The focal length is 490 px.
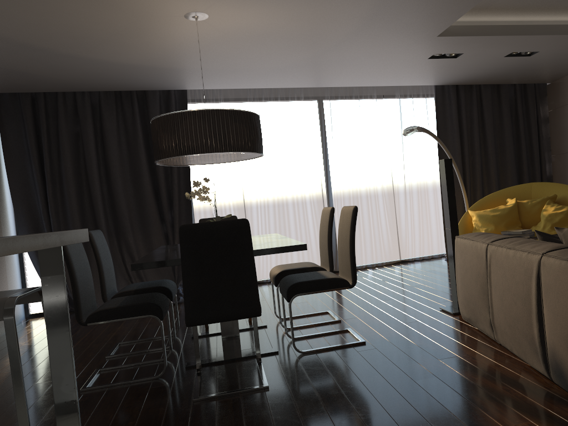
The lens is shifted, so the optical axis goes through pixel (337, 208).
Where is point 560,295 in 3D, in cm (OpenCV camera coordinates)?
(99, 39, 218)

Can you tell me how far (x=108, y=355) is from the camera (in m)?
3.67

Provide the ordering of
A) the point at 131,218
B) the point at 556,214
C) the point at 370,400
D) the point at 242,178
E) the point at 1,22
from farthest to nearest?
the point at 242,178 > the point at 131,218 > the point at 556,214 > the point at 1,22 > the point at 370,400

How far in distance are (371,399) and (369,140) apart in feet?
16.4

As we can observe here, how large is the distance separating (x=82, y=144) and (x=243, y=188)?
6.38 ft

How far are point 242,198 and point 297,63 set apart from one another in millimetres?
2076

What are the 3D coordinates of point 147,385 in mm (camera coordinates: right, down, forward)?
(-1166, 1083, 2985)

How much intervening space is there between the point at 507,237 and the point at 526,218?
104 inches

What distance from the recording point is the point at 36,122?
5588 mm

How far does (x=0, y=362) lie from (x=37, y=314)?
6.70ft

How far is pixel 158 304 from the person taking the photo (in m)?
3.12

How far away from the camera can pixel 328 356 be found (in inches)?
126

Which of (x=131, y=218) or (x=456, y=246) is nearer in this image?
(x=456, y=246)

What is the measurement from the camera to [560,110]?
733 cm

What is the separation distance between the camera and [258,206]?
6.47 metres

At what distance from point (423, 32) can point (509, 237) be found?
2.35 meters

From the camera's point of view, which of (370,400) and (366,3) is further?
(366,3)

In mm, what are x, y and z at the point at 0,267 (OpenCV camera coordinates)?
(-3474, 607, 5023)

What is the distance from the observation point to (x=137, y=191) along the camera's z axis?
588cm

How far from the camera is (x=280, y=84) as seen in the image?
5.97 m

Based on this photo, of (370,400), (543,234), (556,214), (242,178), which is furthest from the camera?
(242,178)

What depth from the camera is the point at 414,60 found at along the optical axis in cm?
550

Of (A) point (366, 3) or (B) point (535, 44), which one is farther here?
(B) point (535, 44)
